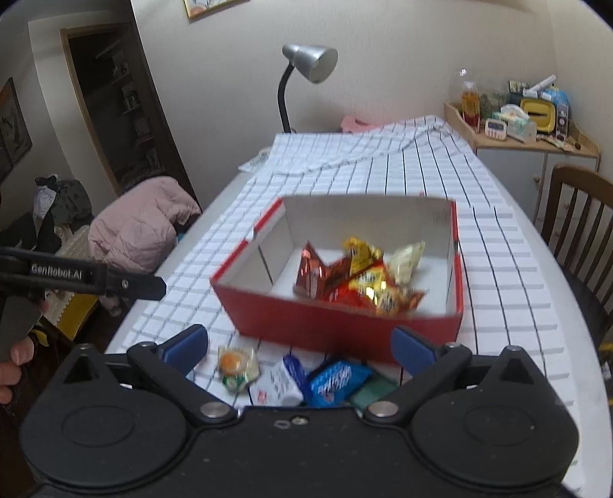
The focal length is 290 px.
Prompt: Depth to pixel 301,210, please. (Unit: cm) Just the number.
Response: 47.7

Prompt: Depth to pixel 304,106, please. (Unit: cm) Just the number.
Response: 107.6

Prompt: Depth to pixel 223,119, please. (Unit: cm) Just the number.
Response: 116.0

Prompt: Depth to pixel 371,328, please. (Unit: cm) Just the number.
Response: 26.4

